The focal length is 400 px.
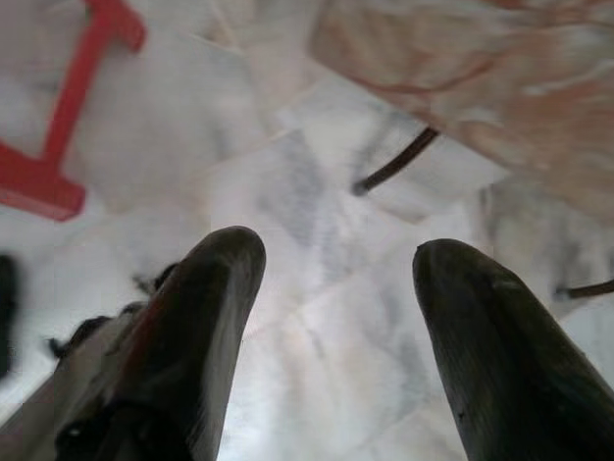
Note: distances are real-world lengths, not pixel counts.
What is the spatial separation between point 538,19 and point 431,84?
0.379 ft

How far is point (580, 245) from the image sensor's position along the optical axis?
82.6cm

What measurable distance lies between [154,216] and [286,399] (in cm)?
37.4

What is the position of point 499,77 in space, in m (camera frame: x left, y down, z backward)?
(-0.154, -0.122, -0.307)

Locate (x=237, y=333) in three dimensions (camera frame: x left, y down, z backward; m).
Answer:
(0.014, 0.021, -0.079)

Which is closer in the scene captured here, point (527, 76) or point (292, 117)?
point (527, 76)

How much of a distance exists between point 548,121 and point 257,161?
16.55 inches

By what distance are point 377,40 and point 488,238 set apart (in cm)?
56.6

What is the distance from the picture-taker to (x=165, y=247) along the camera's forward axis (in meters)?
0.607

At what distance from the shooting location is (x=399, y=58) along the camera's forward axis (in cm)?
33.4

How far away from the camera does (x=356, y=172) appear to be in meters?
0.674

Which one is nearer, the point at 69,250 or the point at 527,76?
the point at 527,76

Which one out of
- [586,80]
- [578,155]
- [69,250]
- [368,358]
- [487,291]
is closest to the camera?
[487,291]

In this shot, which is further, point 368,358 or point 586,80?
point 368,358

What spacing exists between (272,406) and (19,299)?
42.3 centimetres

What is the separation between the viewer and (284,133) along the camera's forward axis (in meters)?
0.645

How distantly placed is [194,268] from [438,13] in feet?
0.913

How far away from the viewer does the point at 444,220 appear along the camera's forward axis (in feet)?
2.383

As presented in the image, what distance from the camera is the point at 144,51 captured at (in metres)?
0.592

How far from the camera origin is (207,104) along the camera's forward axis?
0.615 meters

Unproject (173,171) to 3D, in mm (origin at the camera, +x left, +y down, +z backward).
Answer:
(212, -94, -607)

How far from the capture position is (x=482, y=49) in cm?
28.5

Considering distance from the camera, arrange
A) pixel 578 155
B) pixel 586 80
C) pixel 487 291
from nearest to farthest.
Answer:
pixel 487 291, pixel 586 80, pixel 578 155
